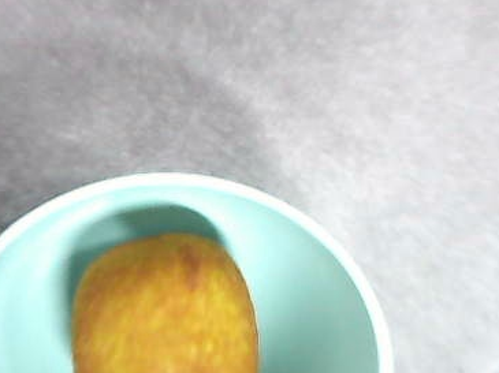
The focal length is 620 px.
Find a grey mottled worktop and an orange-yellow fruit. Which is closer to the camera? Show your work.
Grey mottled worktop: pixel (336, 104), depth ≈ 19.8 cm
Orange-yellow fruit: pixel (166, 344), depth ≈ 17.6 cm
Depths: 17.6 < 19.8
Closer: orange-yellow fruit
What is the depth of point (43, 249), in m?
0.204
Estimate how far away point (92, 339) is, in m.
0.182
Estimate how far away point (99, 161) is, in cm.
20.5
